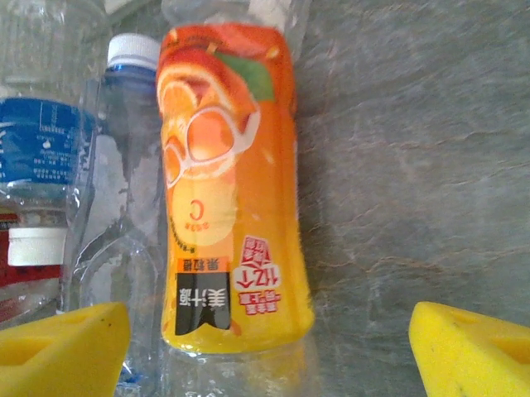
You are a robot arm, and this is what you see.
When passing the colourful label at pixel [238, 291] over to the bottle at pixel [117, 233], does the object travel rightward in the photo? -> No.
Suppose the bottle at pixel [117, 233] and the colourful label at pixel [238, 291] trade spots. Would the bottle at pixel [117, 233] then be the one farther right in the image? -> Yes.
